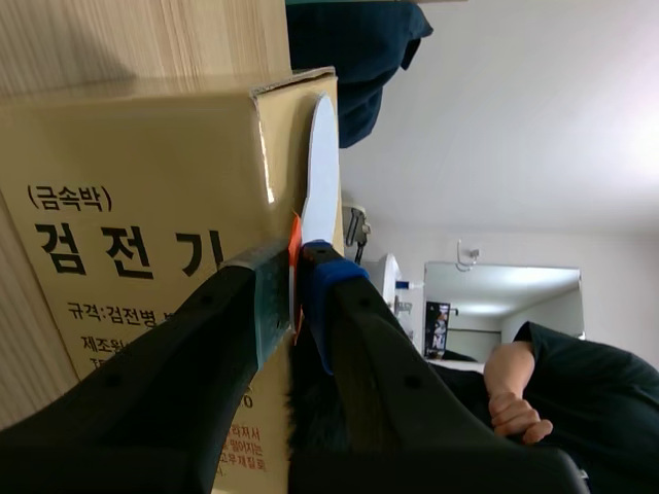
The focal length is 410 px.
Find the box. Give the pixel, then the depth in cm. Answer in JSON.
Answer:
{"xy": [133, 206], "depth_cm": 12.4}

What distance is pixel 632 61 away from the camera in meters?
1.082

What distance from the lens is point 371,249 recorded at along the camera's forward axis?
2519mm

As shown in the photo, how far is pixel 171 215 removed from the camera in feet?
0.400

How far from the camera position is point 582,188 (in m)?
1.746

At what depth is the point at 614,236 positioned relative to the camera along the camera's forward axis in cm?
214.9

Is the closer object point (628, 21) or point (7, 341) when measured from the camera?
point (7, 341)

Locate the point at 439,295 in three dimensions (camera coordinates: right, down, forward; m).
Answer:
(0.706, 0.352, 2.764)

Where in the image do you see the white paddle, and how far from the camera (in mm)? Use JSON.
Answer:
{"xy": [321, 176], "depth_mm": 151}

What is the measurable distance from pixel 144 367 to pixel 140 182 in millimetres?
72

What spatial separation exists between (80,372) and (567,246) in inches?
97.54

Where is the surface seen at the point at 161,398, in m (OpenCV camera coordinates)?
(-0.028, 0.025, 0.064)

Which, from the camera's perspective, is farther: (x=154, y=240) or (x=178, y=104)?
(x=154, y=240)

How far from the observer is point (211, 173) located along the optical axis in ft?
0.371

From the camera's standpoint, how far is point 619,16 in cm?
97.2

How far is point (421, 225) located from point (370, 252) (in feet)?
1.187

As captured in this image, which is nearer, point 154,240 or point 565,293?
point 154,240

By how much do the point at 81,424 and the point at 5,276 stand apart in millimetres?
126

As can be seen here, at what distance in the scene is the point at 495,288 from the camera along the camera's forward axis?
2.530 meters
